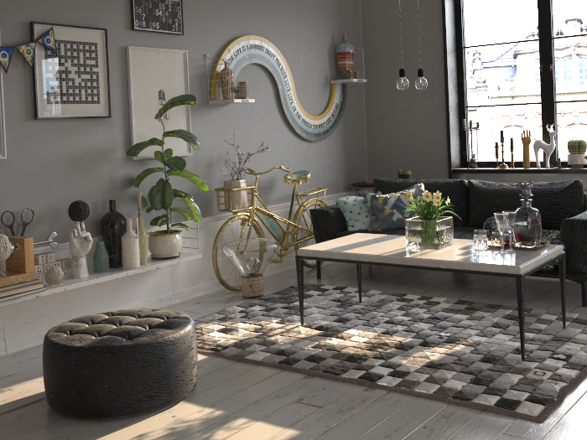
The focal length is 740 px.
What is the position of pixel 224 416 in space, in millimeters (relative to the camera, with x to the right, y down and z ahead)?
(-307, 870, 3419)

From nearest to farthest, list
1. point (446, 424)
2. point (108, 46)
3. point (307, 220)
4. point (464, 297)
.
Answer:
point (446, 424)
point (108, 46)
point (464, 297)
point (307, 220)

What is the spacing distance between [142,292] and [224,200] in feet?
3.15

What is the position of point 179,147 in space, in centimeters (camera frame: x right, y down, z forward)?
(-86, -54, 557)

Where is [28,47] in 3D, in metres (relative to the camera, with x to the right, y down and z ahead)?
(-1.63, -1.06, 4.48)

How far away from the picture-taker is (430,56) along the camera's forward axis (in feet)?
23.5

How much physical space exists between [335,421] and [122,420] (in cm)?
96

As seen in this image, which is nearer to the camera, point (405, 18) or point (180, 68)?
point (180, 68)

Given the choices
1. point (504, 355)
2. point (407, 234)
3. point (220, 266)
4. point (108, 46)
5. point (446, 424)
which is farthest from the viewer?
point (220, 266)

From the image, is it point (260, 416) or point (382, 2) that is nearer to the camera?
point (260, 416)

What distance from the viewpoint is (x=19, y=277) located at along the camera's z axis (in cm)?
431

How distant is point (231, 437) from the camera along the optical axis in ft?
10.5

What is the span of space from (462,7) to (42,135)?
4.36 m

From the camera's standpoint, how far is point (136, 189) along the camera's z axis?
529cm

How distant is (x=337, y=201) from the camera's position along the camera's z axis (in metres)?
6.22

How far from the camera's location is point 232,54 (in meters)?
5.97

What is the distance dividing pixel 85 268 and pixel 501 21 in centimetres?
3669

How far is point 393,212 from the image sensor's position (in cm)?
601

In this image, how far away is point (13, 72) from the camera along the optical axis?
4.47 metres

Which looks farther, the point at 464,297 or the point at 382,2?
the point at 382,2

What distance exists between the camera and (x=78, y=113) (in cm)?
483

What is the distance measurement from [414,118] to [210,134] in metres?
2.42

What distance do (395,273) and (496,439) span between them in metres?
3.30
